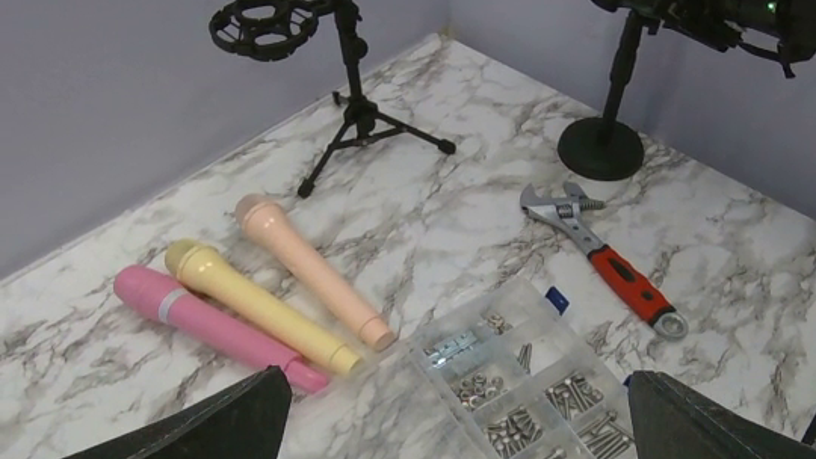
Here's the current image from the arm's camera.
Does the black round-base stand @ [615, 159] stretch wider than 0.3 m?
no
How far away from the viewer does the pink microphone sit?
approx. 0.56 m
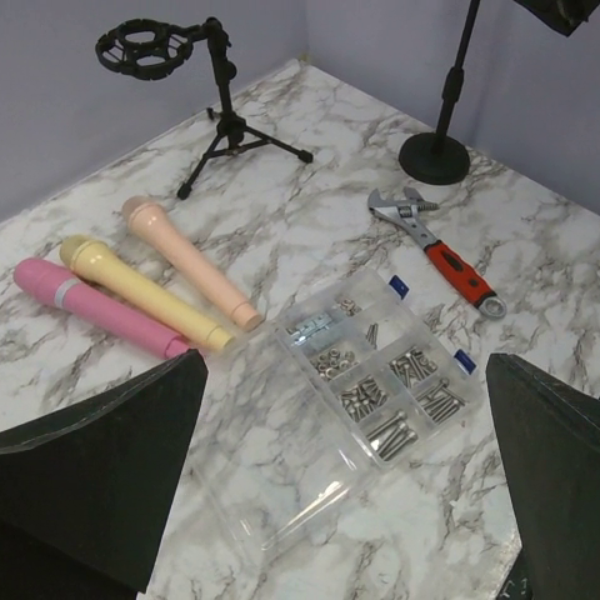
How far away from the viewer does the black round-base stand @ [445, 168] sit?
approx. 0.73 m
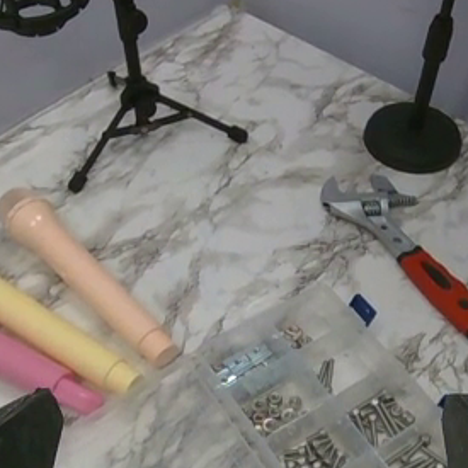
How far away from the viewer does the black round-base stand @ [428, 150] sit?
approx. 0.73 m
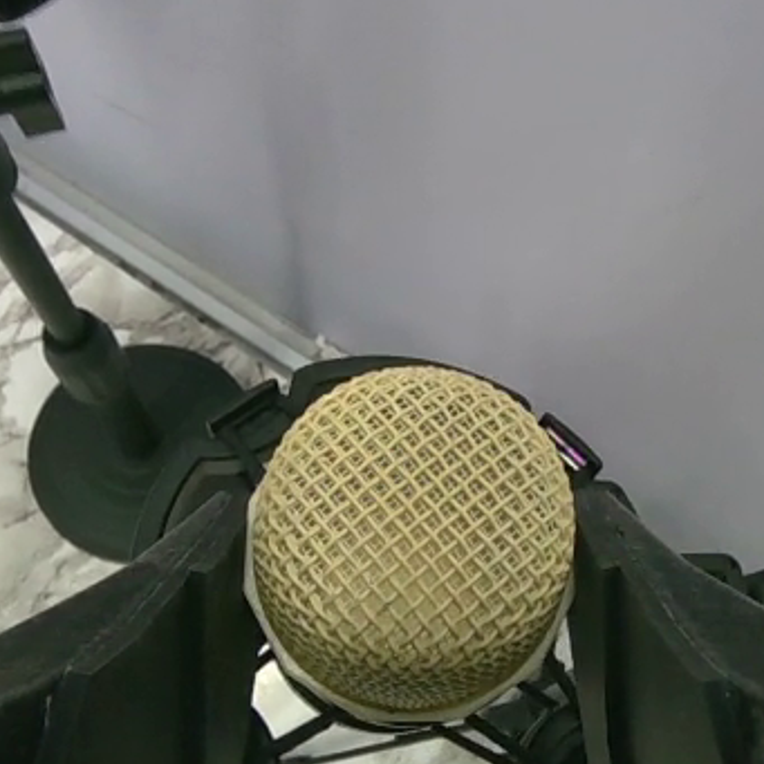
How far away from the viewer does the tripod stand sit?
approx. 0.35 m
